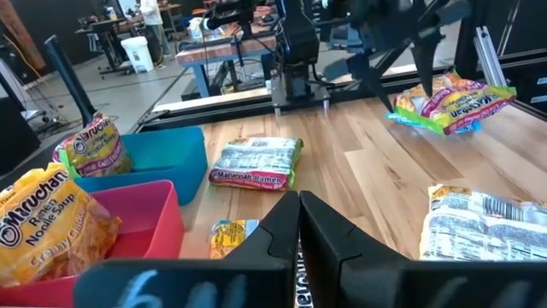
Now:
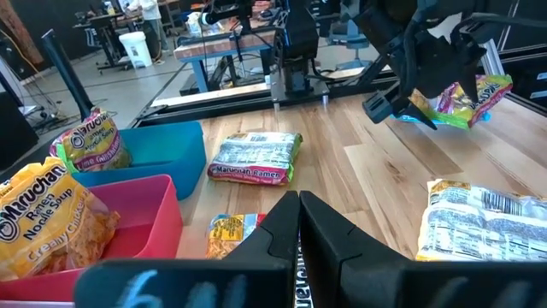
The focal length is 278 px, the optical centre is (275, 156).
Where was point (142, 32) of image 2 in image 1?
[143, 37]
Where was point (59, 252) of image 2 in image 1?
[61, 258]
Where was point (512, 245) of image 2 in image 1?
[514, 251]
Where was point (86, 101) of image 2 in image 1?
[88, 106]
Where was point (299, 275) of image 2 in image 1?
[300, 281]
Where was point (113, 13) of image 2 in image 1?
[115, 18]
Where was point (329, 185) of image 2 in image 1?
[330, 191]
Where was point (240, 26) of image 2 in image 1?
[241, 32]
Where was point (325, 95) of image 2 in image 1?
[325, 100]
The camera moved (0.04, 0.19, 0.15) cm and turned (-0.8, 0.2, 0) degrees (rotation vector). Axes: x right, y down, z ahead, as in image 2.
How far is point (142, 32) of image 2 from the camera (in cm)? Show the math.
In image 1: (143, 37)
Lens distortion: small
Without the rotation = (143, 37) rotated by (0.8, -0.2, 0) degrees = (141, 32)
Disparity in x = 141 − 142 = -1 px, too small to triangulate
Estimated depth ≈ 485.4 cm
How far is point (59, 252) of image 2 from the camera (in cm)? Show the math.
In image 1: (61, 258)
Lens distortion: small
Without the rotation = (61, 258) rotated by (0.8, -0.2, 0) degrees = (61, 254)
Disparity in x = 61 − 59 = 2 px, too small to triangulate
Estimated depth ≈ 26.9 cm
